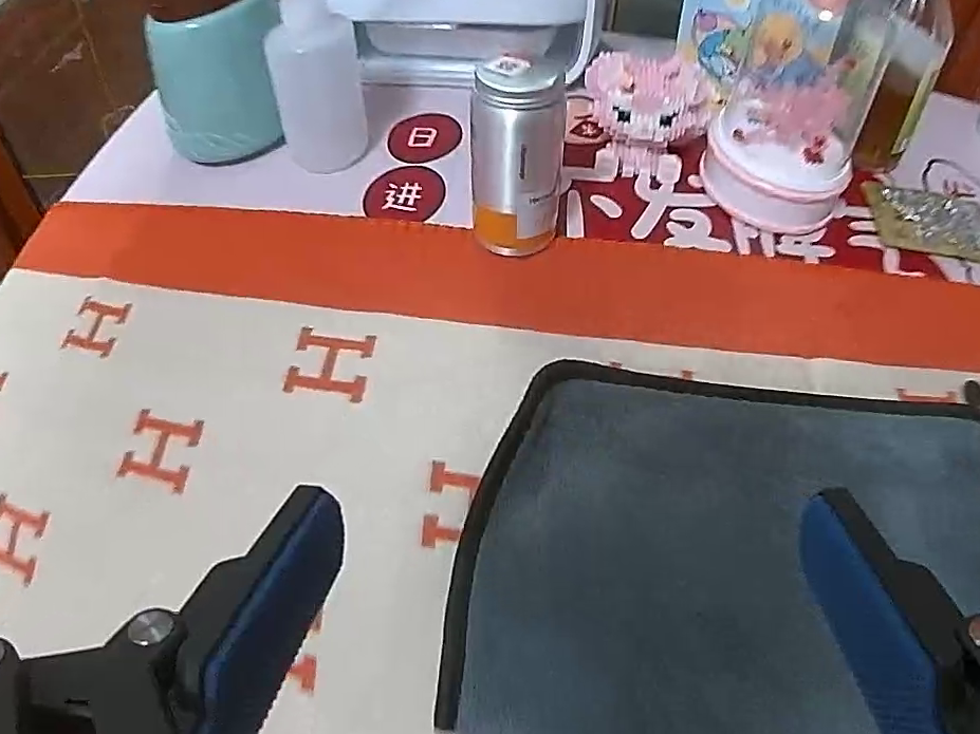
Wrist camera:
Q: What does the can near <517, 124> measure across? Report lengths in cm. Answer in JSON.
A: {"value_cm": 5}
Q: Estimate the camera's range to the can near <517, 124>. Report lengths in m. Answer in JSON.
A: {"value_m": 0.33}
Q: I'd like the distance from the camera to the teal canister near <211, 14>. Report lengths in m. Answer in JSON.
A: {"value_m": 0.35}
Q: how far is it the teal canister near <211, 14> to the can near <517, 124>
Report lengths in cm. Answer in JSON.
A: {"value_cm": 24}
